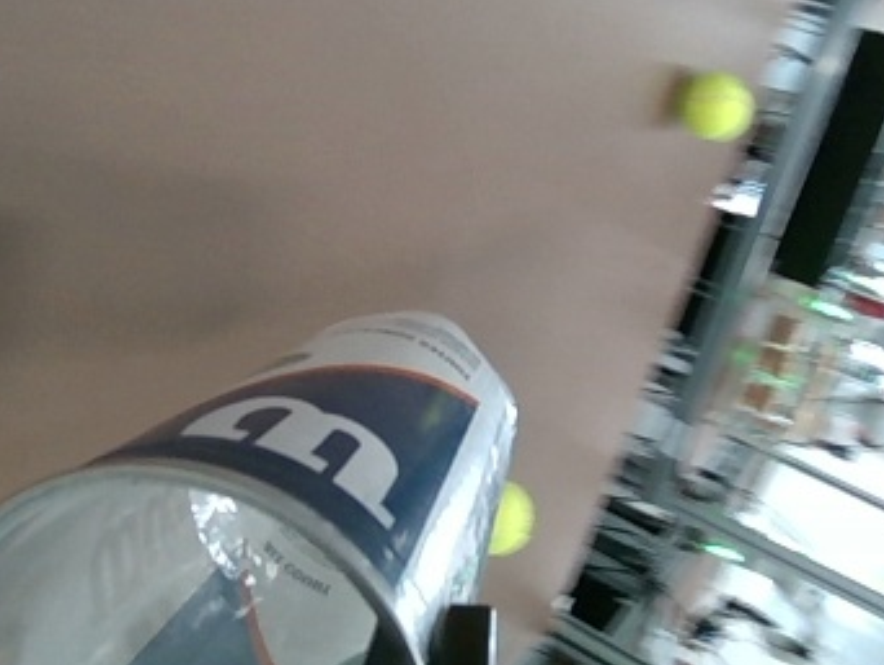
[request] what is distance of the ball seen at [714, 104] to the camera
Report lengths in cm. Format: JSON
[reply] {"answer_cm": 98.6}
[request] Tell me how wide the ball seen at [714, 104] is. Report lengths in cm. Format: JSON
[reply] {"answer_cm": 7.1}
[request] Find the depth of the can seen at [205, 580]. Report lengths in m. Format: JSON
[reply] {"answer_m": 0.189}
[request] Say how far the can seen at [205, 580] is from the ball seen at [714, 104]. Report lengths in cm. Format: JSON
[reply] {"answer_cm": 88.1}
